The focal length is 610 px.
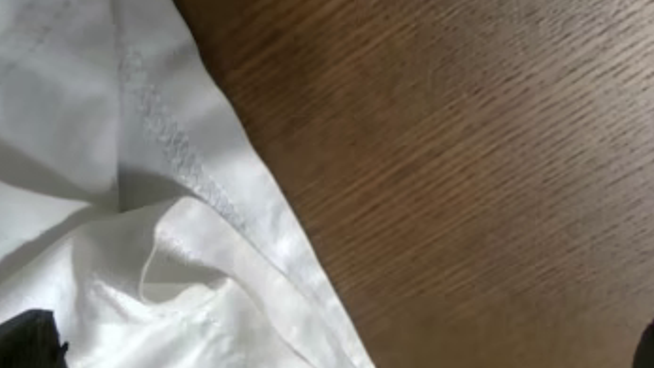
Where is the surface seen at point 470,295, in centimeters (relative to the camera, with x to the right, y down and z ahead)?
(4.1, 3.2, 17.9)

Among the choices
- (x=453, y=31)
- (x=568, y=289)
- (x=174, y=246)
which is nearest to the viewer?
(x=453, y=31)

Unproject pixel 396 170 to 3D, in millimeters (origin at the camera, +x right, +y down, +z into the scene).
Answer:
(18, -4, 156)

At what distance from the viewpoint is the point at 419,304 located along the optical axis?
180 millimetres

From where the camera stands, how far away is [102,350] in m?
0.174

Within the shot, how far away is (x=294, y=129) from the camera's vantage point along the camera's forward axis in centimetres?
14.8

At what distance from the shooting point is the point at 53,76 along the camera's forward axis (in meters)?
0.138

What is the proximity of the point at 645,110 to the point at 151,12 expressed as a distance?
0.122m

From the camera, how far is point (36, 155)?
14.8cm

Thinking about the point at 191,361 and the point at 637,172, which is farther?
the point at 191,361

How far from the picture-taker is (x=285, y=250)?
167mm

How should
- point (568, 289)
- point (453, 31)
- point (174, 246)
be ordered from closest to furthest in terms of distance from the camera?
point (453, 31) → point (174, 246) → point (568, 289)

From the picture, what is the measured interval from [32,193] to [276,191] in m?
0.059

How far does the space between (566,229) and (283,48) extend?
9.3 cm

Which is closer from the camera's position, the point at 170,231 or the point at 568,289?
the point at 170,231

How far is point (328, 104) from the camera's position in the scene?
0.145 m

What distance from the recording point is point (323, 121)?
0.148 metres

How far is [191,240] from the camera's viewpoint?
160 mm

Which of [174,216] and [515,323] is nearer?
[174,216]

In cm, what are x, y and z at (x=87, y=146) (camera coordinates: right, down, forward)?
(-5.7, -0.9, 14.7)

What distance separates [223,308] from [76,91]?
0.231 feet

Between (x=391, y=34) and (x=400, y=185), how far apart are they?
4.1 cm

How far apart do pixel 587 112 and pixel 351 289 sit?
7.9cm
